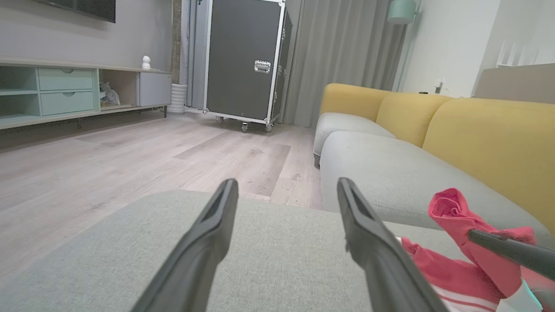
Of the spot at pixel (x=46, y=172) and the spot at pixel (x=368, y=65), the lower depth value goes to the spot at pixel (x=46, y=172).
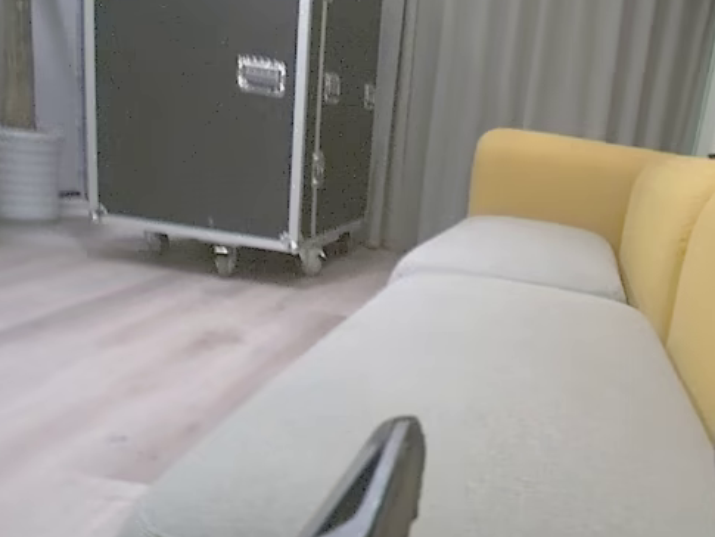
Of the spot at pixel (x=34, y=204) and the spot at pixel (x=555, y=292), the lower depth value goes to the spot at pixel (x=555, y=292).
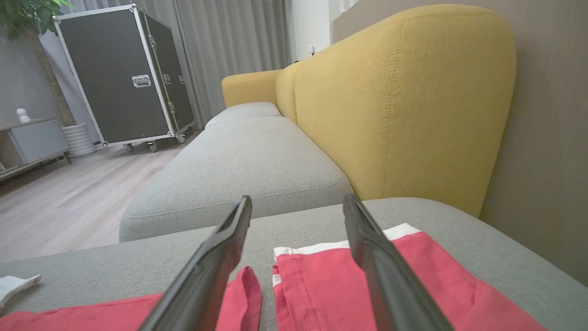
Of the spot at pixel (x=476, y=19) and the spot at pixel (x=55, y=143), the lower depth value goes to the spot at pixel (x=476, y=19).
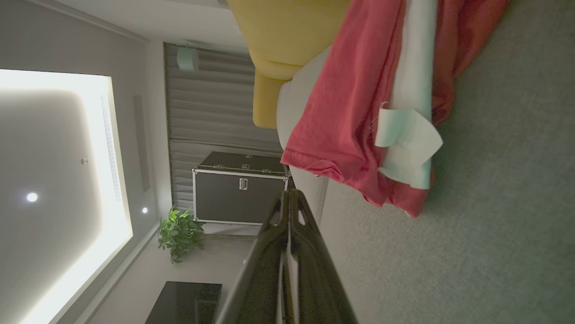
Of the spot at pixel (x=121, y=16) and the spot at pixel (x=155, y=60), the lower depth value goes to the spot at pixel (x=121, y=16).
